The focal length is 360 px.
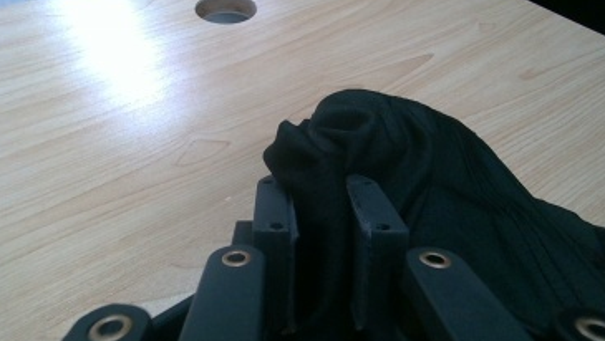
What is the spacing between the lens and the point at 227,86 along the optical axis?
229mm

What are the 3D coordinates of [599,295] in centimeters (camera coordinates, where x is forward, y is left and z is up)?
(12.3, -9.8, -4.2)

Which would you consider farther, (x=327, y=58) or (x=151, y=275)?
(x=327, y=58)

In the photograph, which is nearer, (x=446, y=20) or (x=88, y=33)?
(x=88, y=33)

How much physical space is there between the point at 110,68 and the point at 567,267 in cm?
26.3

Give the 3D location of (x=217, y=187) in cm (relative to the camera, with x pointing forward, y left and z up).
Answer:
(17.8, 4.3, -0.9)

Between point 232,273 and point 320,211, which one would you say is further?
point 320,211

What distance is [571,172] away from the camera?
208mm

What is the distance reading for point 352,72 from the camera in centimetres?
25.1

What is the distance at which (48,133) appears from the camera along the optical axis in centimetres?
19.1

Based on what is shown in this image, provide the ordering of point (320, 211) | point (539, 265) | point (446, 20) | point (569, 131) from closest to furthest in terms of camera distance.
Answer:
1. point (320, 211)
2. point (539, 265)
3. point (569, 131)
4. point (446, 20)

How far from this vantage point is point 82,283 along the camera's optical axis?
0.463ft

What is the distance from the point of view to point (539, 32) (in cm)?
30.9

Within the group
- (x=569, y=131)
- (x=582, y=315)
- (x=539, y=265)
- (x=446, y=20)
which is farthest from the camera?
(x=446, y=20)

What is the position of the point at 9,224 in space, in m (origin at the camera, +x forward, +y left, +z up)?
(0.155, 0.133, -0.024)

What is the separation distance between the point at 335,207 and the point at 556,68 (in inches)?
10.58

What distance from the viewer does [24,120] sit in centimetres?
19.5

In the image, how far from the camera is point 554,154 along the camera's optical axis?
0.216m

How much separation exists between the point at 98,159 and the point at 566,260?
8.34 inches

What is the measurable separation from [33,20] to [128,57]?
0.091 meters

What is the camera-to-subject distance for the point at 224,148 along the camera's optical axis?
0.641ft

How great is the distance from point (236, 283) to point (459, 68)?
0.835 ft

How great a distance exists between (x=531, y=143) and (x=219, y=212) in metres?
0.187
